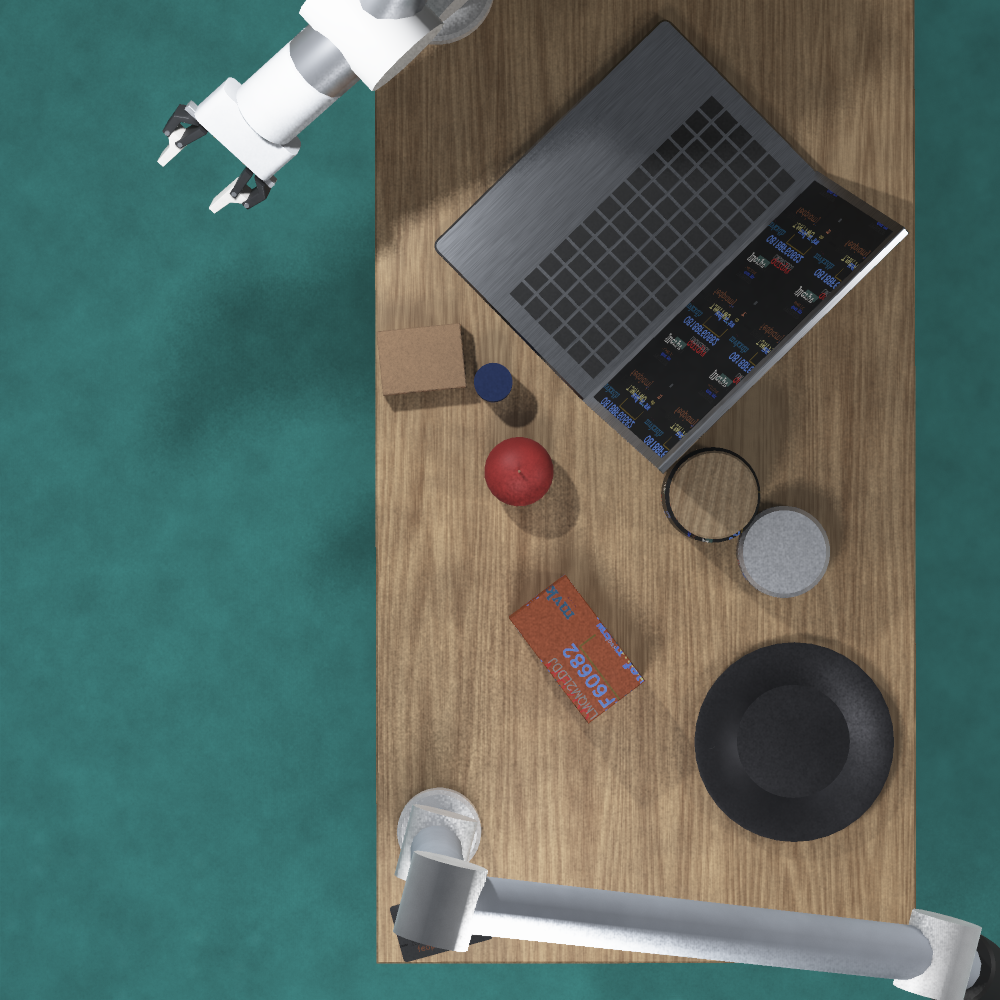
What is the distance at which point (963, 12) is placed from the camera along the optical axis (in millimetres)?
4262

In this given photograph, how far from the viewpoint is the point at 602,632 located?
3353mm

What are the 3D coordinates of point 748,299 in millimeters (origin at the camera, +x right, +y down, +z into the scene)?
(226, -182, 3338)

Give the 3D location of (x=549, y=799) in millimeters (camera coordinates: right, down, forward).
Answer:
(46, 279, 3423)

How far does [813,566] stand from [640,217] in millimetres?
361

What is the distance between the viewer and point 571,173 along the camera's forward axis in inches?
134.29

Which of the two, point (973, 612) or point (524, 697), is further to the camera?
point (973, 612)

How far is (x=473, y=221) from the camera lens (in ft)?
11.191

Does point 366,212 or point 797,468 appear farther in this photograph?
point 366,212

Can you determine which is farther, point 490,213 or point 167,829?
point 167,829

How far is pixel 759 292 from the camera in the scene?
333.3 centimetres

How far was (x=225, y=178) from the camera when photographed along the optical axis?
167.81 inches

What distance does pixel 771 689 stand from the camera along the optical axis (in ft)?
11.218

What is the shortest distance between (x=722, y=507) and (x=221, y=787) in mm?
1131

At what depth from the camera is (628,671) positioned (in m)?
3.353

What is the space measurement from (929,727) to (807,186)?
1045 millimetres

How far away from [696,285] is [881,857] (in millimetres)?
560
